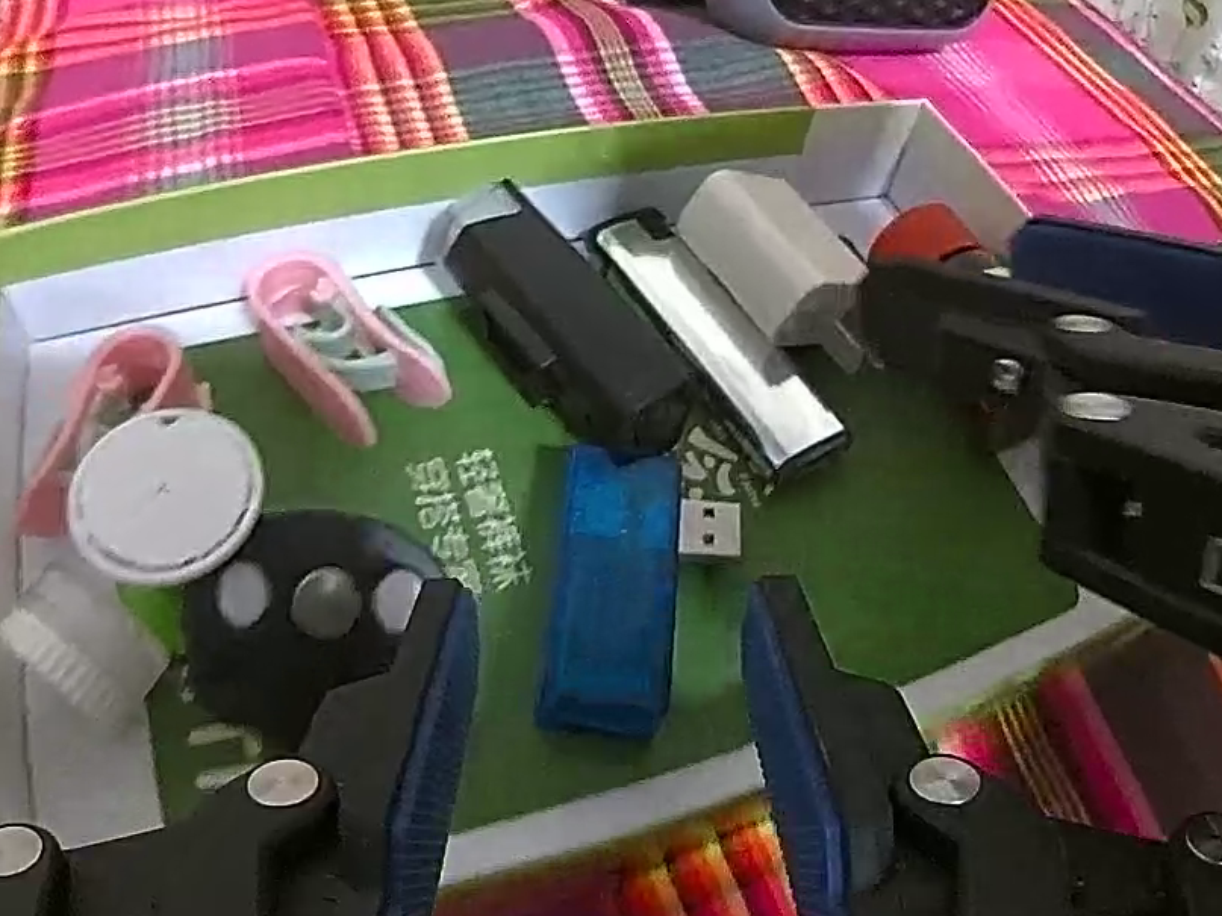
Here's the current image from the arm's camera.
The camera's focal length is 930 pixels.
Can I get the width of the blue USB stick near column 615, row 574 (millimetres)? roughly 21 mm
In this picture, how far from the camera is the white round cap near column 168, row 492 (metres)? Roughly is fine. roughly 0.14 m
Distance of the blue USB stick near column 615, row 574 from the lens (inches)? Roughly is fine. roughly 6 in
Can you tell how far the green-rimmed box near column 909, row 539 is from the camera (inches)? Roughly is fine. roughly 7 in
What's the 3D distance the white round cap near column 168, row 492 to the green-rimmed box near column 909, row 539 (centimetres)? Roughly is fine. roughly 14 cm
